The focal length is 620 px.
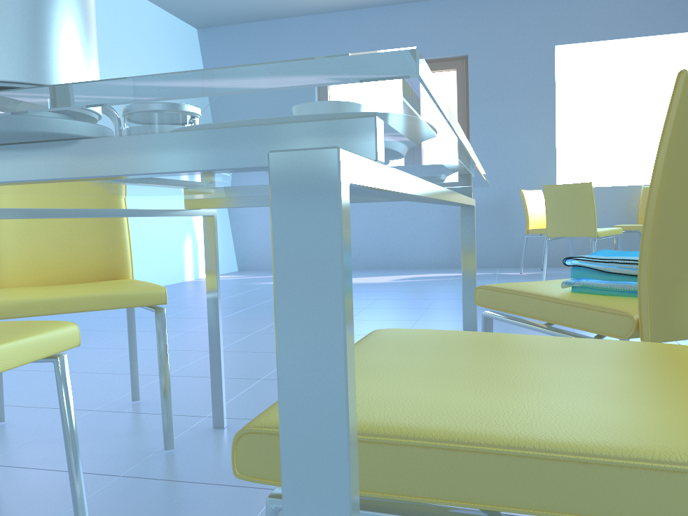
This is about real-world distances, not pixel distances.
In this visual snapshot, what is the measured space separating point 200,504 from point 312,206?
3.43ft

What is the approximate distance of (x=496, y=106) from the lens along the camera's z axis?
5693mm

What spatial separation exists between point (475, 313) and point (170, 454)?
76cm

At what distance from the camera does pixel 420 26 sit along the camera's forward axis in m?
5.81

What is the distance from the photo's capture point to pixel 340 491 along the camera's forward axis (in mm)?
267

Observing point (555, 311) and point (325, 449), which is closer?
point (325, 449)

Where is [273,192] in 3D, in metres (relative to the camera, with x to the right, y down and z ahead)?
(-0.03, -0.03, 0.26)

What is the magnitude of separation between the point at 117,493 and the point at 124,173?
1.03 metres

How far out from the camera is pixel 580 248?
5.60 metres

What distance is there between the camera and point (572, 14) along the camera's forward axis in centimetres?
547

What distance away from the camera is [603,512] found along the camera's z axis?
0.38m

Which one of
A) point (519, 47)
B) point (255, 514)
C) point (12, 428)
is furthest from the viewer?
point (519, 47)

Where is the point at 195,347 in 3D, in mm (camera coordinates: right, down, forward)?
(-623, 375, 2593)

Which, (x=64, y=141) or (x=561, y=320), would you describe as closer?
(x=64, y=141)

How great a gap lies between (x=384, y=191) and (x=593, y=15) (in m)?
5.89

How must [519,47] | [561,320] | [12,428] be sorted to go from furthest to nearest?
[519,47], [12,428], [561,320]

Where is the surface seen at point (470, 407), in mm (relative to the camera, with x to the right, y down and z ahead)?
(93, 111, 460)

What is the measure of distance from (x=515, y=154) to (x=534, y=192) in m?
0.55

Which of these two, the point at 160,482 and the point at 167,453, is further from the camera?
the point at 167,453

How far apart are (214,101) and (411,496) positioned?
0.28 metres

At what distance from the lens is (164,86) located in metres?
0.27

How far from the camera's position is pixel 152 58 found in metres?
5.43

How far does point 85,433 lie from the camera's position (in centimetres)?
156
